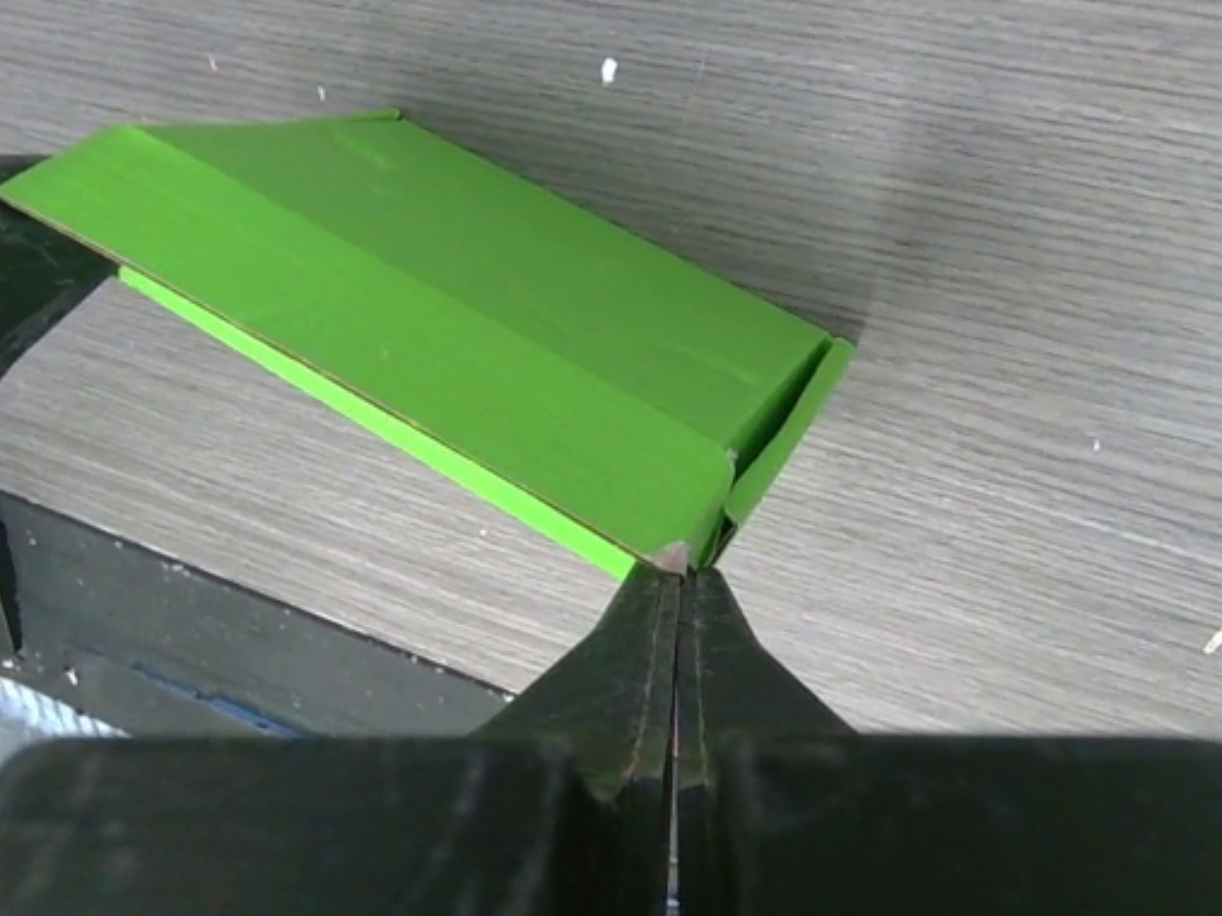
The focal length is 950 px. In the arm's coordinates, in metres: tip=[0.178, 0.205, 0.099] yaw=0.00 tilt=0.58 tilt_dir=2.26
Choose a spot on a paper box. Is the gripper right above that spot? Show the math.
Paper box: pixel (620, 396)
Going straight down, the gripper lands at: (824, 402)
Gap right in the image ≈ -0.014 m
Gap up in the image ≈ 0.025 m
Image right, in the arm's axes = (cos(yaw), sin(yaw)) = (cos(0.00), sin(0.00)) = (1.000, 0.000)
Image up, in the arm's axes = (-sin(yaw), cos(yaw)) = (0.000, 1.000)
Move = gap right × image right + gap up × image up = -0.014 × (1.000, 0.000) + 0.025 × (0.000, 1.000) = (-0.014, 0.025) m
Goal = tip + move = (0.178, 0.205) + (-0.014, 0.025) = (0.164, 0.230) m
Distance to move = √((-0.014)² + 0.025²) = 0.029 m
Lined up (within 0.02 m)? 0.029 ≥ 0.02, so no
